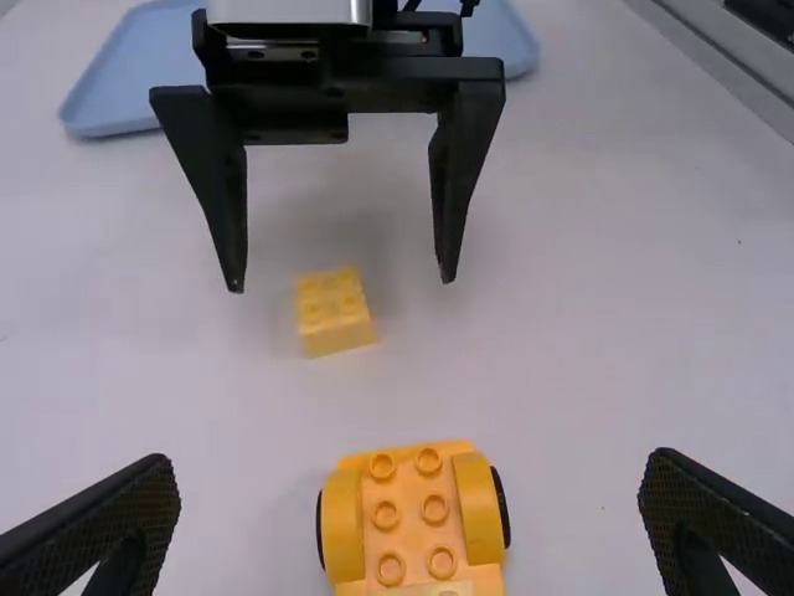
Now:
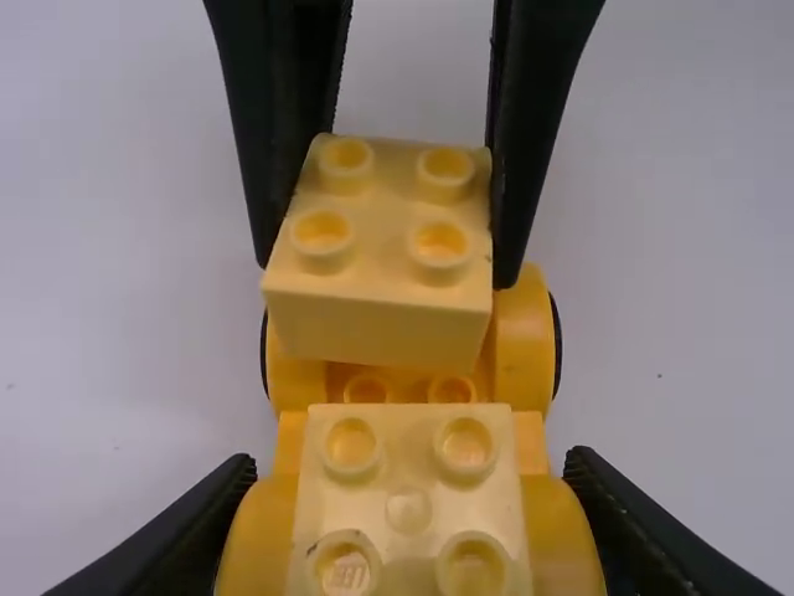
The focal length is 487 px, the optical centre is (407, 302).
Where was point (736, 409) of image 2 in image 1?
hidden
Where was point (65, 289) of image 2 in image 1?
hidden
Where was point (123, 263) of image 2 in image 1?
[210, 467]
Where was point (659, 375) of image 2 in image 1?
[608, 508]
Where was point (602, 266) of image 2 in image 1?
[559, 422]
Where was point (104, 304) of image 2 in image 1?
[204, 505]
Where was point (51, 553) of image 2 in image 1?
out of view
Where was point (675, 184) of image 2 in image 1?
[604, 342]
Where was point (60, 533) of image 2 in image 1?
out of view
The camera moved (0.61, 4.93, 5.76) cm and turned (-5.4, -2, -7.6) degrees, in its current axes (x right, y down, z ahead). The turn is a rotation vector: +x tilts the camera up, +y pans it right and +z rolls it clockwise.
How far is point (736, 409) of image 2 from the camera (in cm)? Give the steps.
Same point in image 1: hidden, so can't triangulate
Depth ≈ 11.6 cm
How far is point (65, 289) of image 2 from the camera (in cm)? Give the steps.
Same point in image 1: hidden, so can't triangulate
Depth ≈ 14.1 cm
